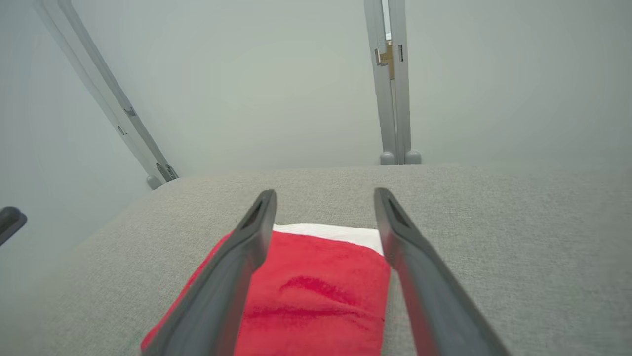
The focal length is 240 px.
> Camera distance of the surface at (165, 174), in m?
That's 1.137 metres.
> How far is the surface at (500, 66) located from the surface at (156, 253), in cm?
Looks like 69.9 centimetres.
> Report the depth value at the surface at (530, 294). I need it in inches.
That's 7.0 inches.
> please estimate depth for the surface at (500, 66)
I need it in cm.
The depth is 48.3 centimetres.
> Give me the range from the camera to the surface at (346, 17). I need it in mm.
The depth is 538 millimetres.
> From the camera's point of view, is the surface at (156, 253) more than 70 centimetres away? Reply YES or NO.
NO
